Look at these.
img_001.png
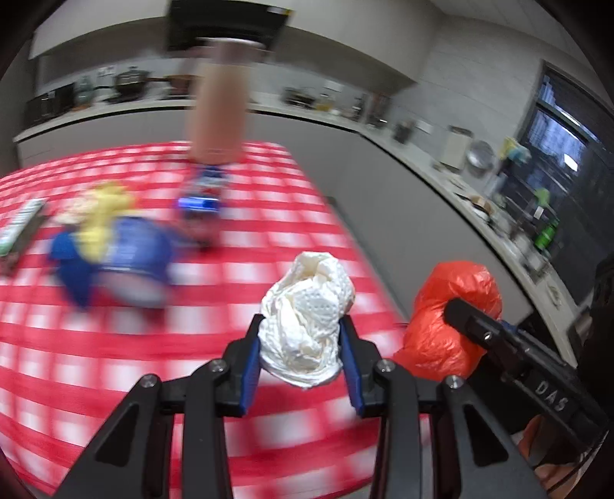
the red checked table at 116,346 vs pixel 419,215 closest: the red checked table at 116,346
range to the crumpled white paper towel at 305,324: 10.1cm
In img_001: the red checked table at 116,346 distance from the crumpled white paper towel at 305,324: 18.1cm
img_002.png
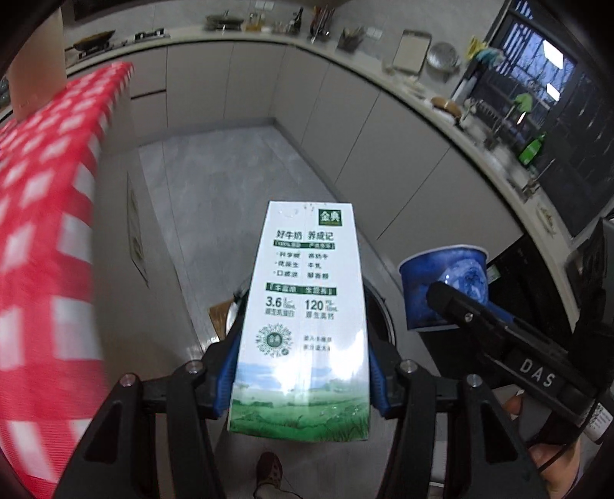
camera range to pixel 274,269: 11.3cm
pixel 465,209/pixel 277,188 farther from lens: pixel 277,188
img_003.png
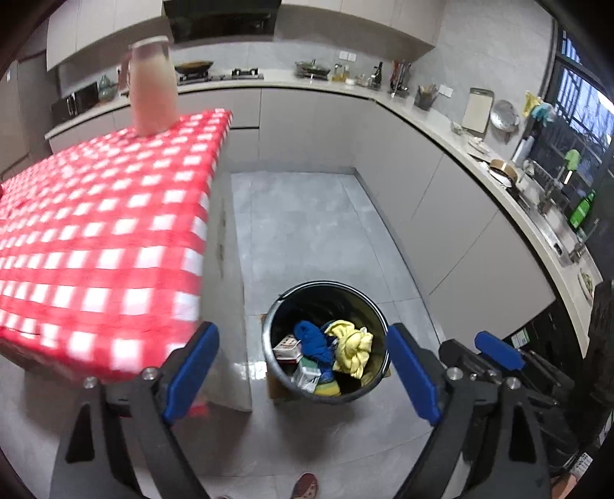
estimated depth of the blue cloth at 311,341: 52.8cm
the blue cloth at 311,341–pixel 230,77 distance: 184.9cm
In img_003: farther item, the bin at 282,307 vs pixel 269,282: pixel 269,282
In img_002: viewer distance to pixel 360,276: 11.3cm
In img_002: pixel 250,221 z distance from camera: 122.7cm
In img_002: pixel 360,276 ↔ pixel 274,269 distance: 4.3cm
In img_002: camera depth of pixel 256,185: 137.1cm
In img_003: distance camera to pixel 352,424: 85.6cm
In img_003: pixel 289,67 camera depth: 159.8cm
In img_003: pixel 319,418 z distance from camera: 86.9cm
